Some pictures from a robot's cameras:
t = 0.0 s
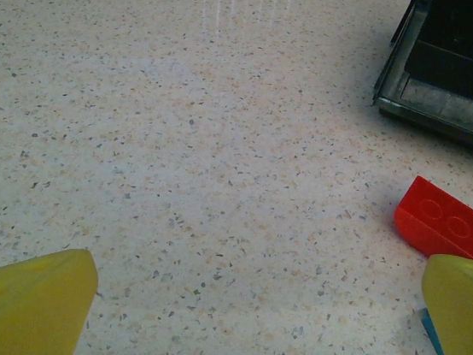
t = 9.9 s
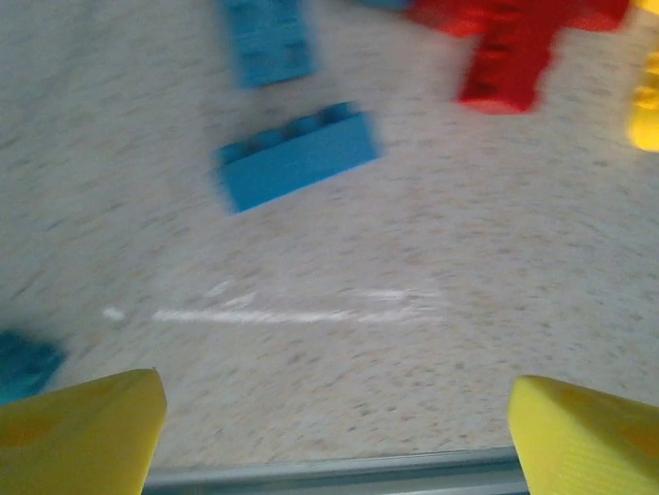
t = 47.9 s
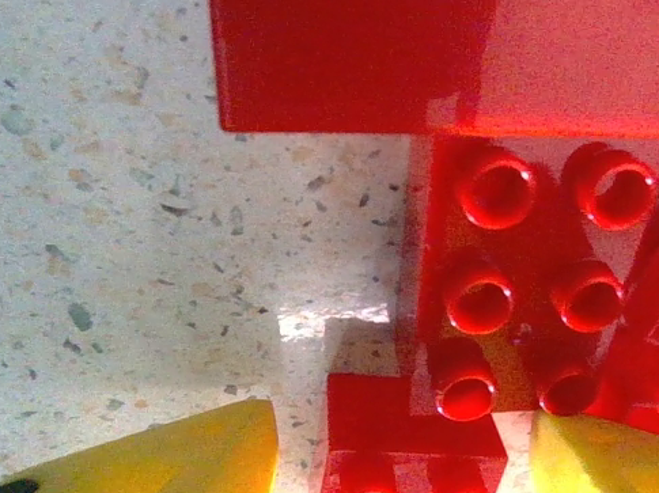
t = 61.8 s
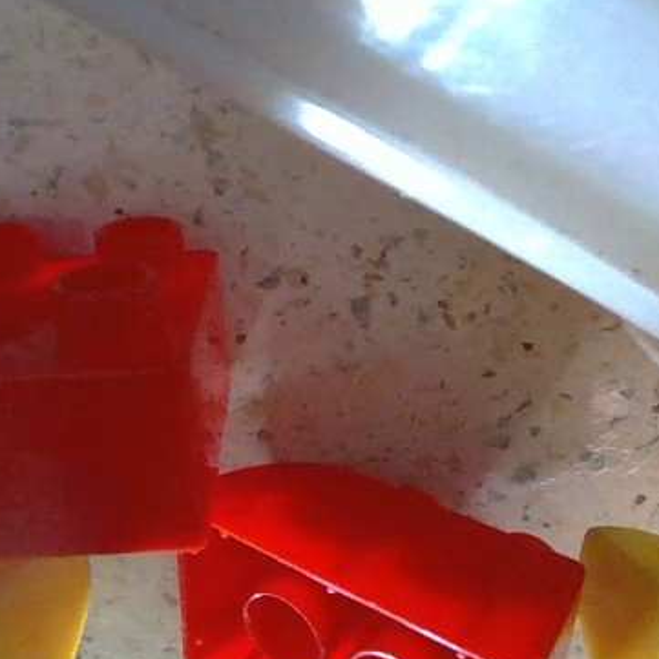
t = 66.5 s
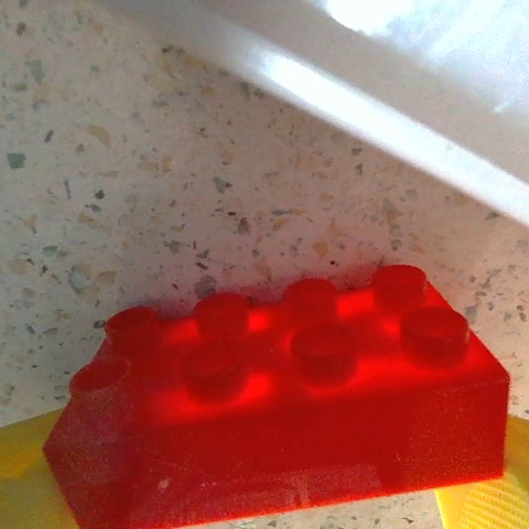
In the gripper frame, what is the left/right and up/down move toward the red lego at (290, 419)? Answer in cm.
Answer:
right: 0.1, up: 3.0
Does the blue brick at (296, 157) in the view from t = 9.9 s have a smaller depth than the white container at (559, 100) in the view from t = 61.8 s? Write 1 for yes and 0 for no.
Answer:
0
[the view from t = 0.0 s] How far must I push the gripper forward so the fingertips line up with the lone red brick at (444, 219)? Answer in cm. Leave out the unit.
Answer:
7.9
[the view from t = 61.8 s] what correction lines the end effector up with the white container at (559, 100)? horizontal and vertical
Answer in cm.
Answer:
right: 1.3, up: 6.4
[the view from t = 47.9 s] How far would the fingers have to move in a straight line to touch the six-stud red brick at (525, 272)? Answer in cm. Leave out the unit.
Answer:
3.9
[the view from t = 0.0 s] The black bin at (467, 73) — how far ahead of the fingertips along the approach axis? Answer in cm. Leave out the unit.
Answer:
25.2
